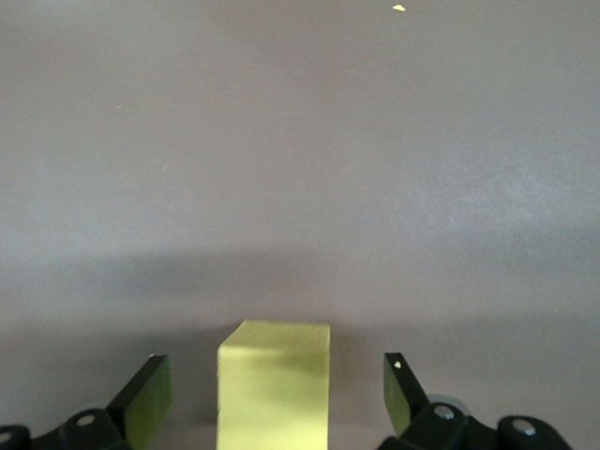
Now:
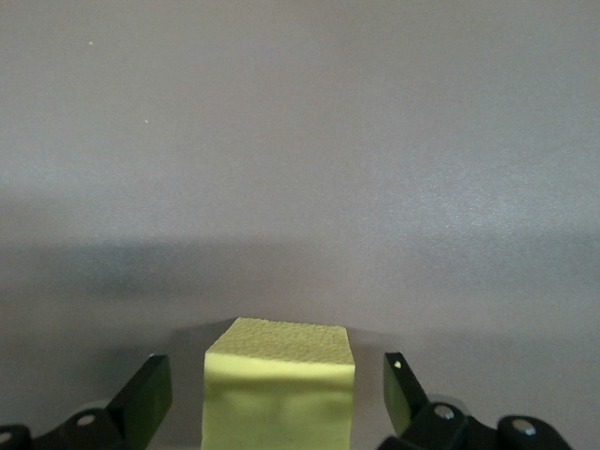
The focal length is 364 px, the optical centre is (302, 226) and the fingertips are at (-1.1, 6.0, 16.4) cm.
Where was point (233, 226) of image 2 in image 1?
[234, 239]
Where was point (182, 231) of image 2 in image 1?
[190, 245]
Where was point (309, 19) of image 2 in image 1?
[292, 79]
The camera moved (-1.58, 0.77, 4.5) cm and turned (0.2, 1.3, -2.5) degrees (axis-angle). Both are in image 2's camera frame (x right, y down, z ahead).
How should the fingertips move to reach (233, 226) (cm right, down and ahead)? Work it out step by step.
In image 1: (234, 239)
Lens distortion: small
Corrected for the turn = (234, 239) rotated by (-0.2, -1.3, 2.5) degrees = (225, 237)
Shift in y = 237 − 226 = 11 px
Pixels from centre = 237 − 226 = 11 px
Depth = (focal length × move down − pixels from centre × move ahead) / shift = (364 × 0.77 − 11 × 4.5) / 11 = (280.28 − 49.5) / 11 = 230.78 / 11 = 21.0 cm
Right of the camera = (x − centre x) × depth / focal length = (233 − 302) × 21.0 / 364 = -4.0 cm
Down from the camera = (y − centre y) × depth / focal length = (226 − 226) × 21.0 / 364 = 0.0 cm
Offset = (right, down, depth) − fingertips = (-4.0, 0.0, 21.0) − (-1.1, 6.0, 16.4) = (-2.9, -6.0, 4.6) cm
Between the fingers? no
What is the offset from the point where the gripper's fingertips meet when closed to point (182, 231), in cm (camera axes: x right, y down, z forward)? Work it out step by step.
In image 1: (190, 245)
Lens distortion: small
Corrected for the turn = (190, 245) rotated by (-0.2, -1.3, 2.5) degrees = (180, 241)
Shift in y = 241 − 231 = 10 px
Pixels from centre = 241 − 226 = 15 px
Depth = (focal length × move down − pixels from centre × move ahead) / shift = (364 × 0.77 − 15 × 4.5) / 10 = (280.28 − 67.5) / 10 = 212.78 / 10 = 21.3 cm
Right of the camera = (x − centre x) × depth / focal length = (182 − 302) × 21.3 / 364 = -7.0 cm
Down from the camera = (y − centre y) × depth / focal length = (231 − 226) × 21.3 / 364 = 0.3 cm
Offset = (right, down, depth) − fingertips = (-7.0, 0.3, 21.3) − (-1.1, 6.0, 16.4) = (-5.9, -5.7, 4.9) cm
Between the fingers? no
